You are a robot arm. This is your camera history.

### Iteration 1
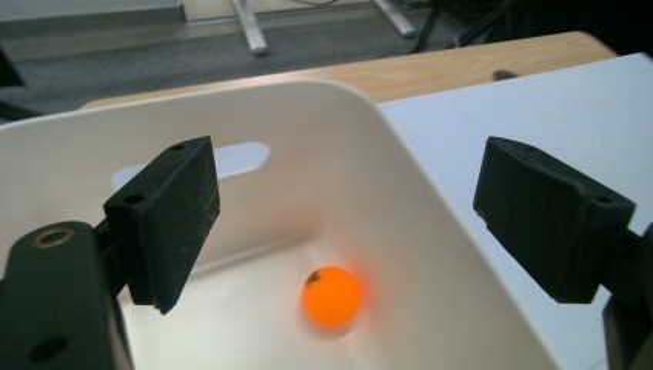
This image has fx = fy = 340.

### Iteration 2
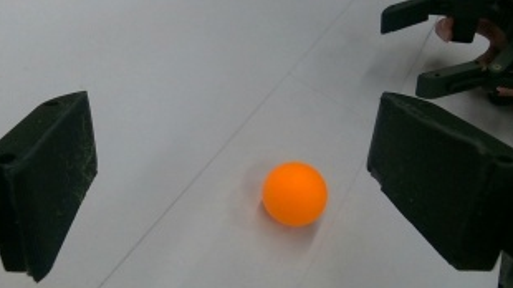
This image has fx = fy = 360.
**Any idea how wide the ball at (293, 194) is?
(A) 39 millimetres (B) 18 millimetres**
(A)

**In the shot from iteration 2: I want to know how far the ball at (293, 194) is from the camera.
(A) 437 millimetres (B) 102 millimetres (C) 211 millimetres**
(C)

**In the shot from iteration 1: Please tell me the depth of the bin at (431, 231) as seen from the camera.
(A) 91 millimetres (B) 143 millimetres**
(B)

